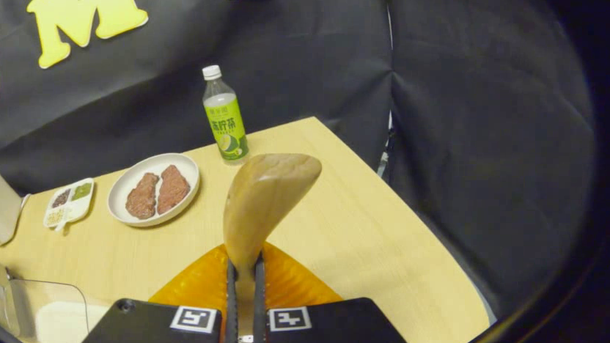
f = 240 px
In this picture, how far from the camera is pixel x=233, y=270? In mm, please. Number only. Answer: 110
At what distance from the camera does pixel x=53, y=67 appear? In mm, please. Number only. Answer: 307
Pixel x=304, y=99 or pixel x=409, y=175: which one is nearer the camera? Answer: pixel x=304, y=99
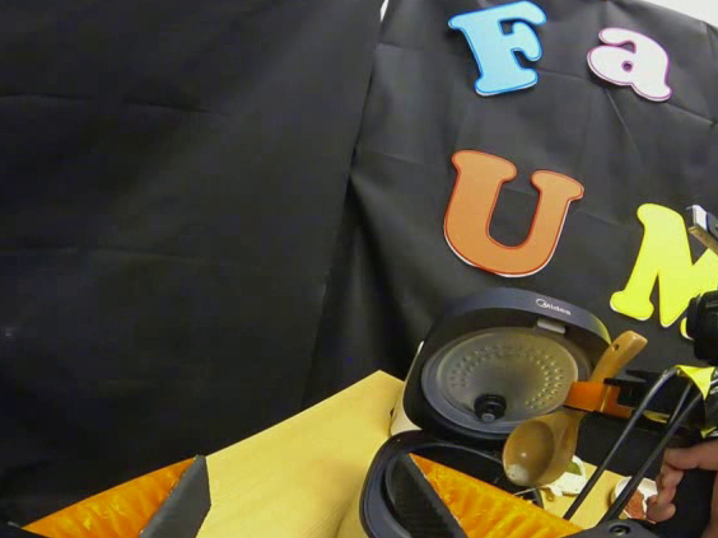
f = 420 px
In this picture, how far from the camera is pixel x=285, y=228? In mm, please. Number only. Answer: 949
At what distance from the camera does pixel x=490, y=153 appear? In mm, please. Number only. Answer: 952
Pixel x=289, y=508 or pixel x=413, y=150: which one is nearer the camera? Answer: pixel x=289, y=508
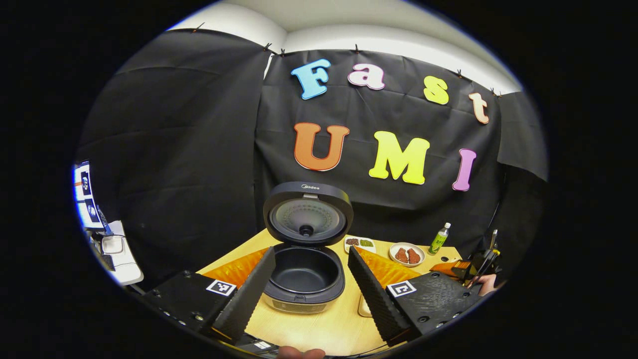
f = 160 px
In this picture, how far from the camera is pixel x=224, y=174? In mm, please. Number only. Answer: 797
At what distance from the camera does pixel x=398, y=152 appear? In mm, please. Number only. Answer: 793
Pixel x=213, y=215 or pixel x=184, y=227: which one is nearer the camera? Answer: pixel x=184, y=227
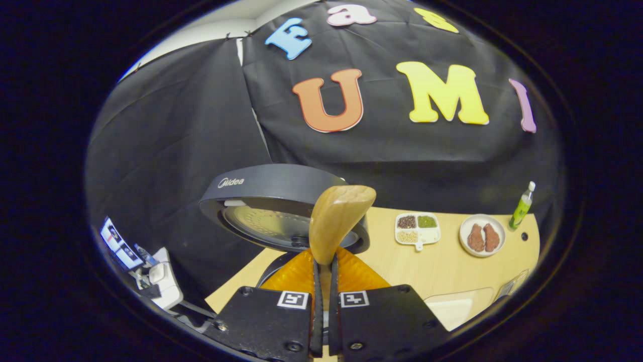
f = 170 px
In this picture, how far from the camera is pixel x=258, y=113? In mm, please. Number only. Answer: 812
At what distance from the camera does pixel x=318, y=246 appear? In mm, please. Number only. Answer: 105
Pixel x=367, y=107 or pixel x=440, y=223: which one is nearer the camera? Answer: pixel x=440, y=223
